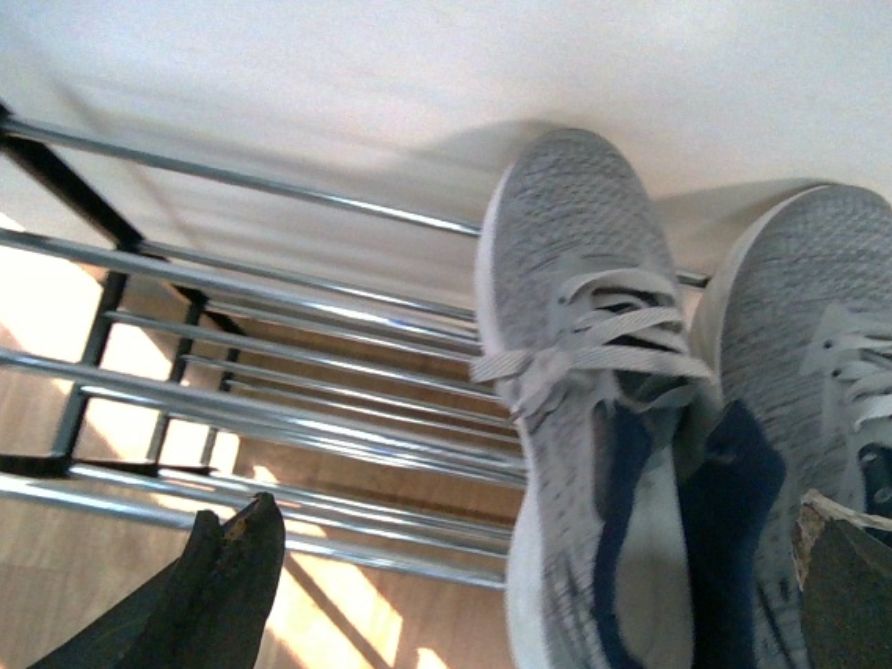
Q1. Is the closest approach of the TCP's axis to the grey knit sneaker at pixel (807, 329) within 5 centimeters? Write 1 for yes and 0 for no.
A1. 0

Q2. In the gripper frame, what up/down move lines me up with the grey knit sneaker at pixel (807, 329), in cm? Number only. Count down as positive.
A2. 3.6

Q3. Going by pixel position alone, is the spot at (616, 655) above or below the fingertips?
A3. below

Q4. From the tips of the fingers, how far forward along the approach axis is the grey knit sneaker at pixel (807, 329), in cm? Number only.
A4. 15.0

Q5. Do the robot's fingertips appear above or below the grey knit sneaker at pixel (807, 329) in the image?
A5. below

